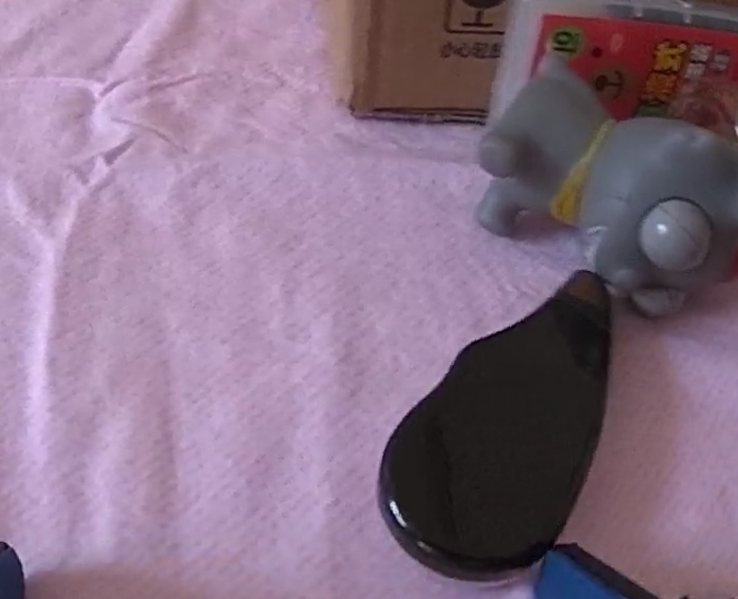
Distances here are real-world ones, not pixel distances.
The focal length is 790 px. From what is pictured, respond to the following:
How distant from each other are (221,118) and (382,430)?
0.384ft

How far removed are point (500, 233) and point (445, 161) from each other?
0.030 meters

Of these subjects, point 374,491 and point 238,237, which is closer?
point 374,491

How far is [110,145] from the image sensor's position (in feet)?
0.729

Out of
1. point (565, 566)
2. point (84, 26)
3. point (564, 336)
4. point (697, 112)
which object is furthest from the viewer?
point (84, 26)

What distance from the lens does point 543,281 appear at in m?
0.204

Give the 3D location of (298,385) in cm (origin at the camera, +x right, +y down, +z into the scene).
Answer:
(-1.6, 1.9, 17.6)

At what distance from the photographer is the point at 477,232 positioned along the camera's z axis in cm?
21.4

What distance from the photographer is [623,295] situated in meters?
0.202

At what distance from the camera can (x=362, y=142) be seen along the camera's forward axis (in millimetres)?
233

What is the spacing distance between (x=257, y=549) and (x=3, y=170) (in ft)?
0.455

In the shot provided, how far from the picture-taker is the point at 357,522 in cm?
15.6

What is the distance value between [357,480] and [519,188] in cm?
8.5

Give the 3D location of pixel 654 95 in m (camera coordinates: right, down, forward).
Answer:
(0.088, -0.063, 0.225)

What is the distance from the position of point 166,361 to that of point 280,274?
3.8 cm

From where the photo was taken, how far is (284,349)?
18.2 centimetres

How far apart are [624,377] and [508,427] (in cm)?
4.6

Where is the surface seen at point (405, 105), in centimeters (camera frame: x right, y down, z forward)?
(1.2, -5.9, 23.6)

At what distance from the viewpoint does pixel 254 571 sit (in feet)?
0.481

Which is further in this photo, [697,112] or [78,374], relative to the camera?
[697,112]

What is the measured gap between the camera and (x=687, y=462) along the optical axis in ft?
0.563

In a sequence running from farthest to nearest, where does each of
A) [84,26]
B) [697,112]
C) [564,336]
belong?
[84,26]
[697,112]
[564,336]

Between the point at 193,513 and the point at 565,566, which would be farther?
the point at 193,513
